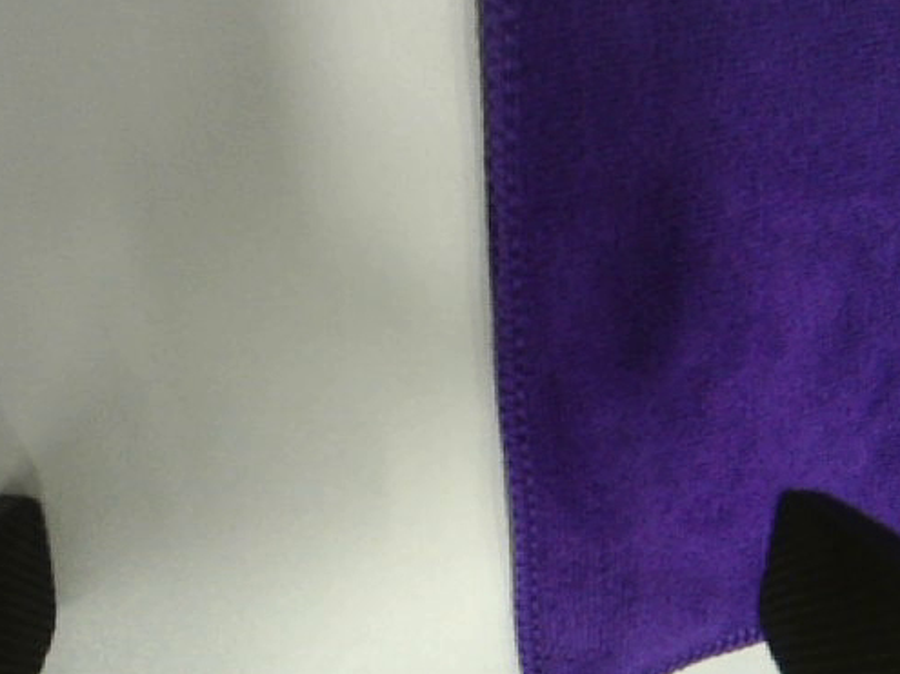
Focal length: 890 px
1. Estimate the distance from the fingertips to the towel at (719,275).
7.2 centimeters
